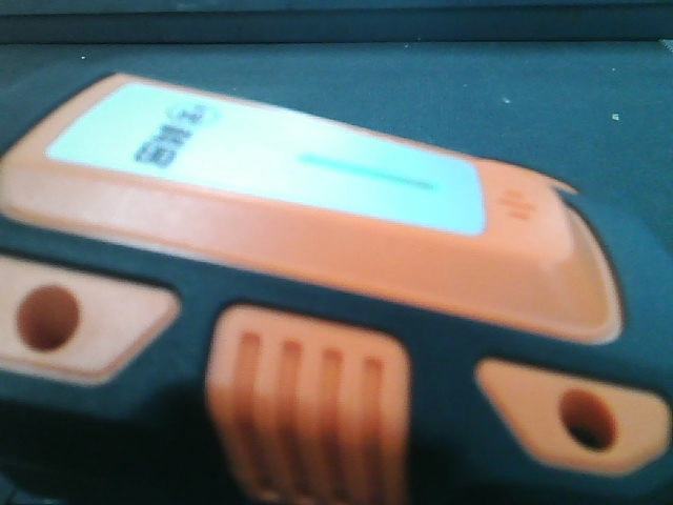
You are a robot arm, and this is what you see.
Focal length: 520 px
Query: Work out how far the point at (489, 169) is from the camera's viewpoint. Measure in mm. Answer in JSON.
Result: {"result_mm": 77}
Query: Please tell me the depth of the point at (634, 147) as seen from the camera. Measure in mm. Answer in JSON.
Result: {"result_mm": 417}
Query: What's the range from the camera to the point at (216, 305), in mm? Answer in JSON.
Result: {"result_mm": 52}
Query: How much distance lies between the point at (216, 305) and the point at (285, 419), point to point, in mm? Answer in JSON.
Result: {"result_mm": 13}
